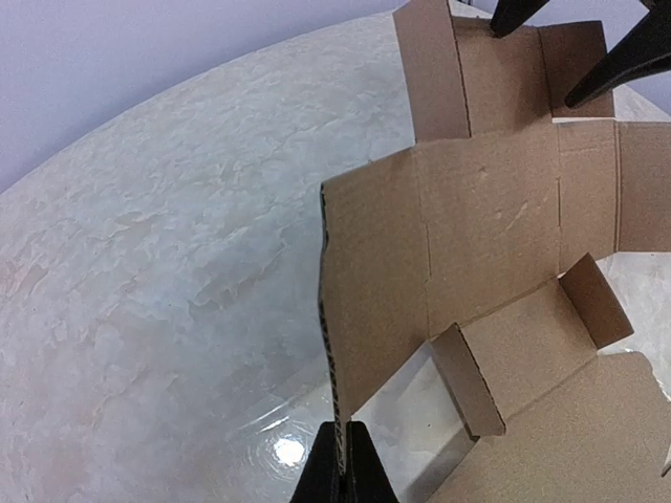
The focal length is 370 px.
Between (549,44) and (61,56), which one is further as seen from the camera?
(61,56)

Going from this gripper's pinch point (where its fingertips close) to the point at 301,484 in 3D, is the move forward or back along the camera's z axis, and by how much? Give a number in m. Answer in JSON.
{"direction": "back", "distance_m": 0.029}

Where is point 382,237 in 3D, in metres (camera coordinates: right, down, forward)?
(0.017, -0.006, 0.141)

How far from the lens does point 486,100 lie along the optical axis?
0.156 metres

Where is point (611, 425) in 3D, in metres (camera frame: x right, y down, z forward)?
(0.162, 0.103, 0.159)

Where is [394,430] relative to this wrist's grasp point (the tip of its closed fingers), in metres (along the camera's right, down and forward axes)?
(0.031, 0.048, 0.094)

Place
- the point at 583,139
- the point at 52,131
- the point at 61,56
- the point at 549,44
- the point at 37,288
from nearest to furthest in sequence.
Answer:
the point at 549,44
the point at 583,139
the point at 37,288
the point at 61,56
the point at 52,131

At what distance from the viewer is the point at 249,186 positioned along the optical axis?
30.0 centimetres

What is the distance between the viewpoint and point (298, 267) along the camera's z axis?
0.252 meters

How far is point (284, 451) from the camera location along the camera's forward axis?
0.184 meters

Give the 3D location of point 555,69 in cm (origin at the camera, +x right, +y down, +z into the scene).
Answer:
(11.5, -9.6, 15.6)

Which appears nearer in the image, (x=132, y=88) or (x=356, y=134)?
(x=356, y=134)

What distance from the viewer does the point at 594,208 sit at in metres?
0.202

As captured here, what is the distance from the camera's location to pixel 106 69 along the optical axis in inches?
13.97

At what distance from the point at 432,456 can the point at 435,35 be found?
20.6 cm

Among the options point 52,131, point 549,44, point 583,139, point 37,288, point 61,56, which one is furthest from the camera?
point 52,131

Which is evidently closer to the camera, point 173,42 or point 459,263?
point 459,263

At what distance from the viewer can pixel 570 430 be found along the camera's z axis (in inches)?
6.45

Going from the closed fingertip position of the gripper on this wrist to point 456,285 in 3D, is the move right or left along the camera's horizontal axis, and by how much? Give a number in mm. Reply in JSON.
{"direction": "right", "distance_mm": 60}

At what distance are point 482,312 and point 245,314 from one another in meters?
0.146

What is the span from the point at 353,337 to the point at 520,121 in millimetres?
136

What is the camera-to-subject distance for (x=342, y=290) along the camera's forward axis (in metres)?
0.129

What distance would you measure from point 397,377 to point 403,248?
3.61 inches

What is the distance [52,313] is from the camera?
237 mm

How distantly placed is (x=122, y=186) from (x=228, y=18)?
27.5 cm

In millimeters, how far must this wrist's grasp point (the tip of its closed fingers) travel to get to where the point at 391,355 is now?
72

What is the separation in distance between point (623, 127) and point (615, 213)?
0.060 m
